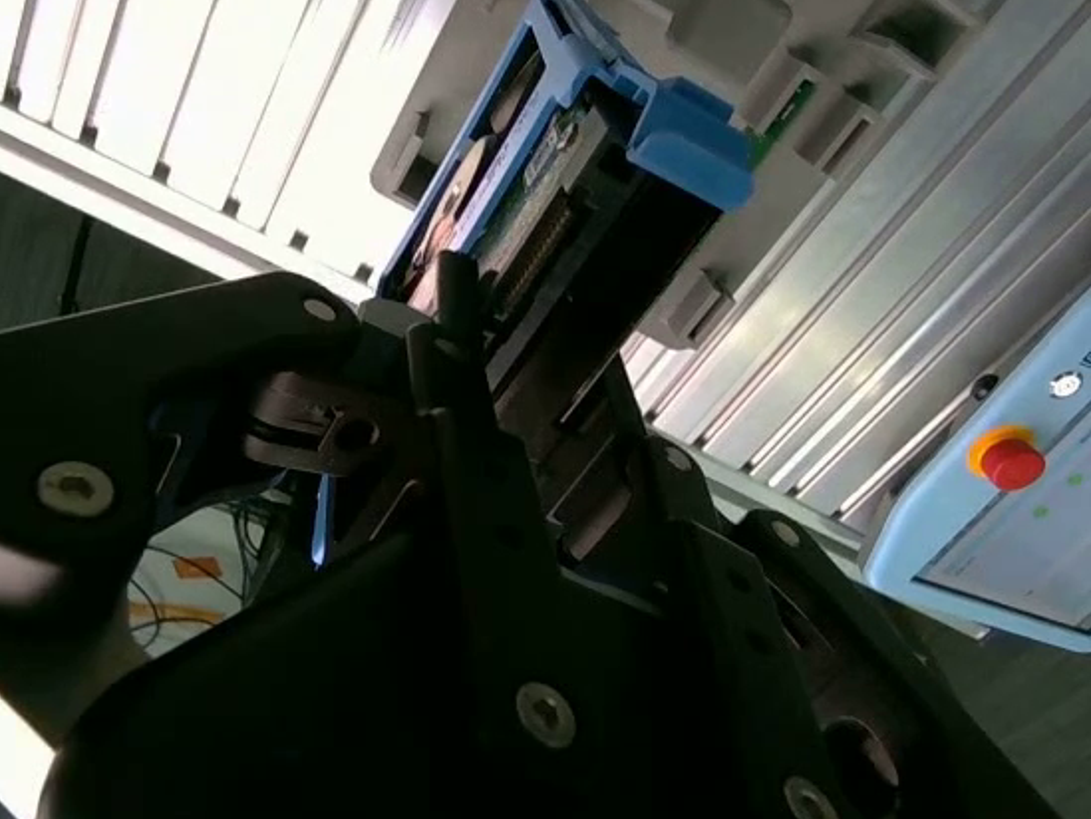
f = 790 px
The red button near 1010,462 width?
2.8 centimetres

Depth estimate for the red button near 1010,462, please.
43.4 centimetres

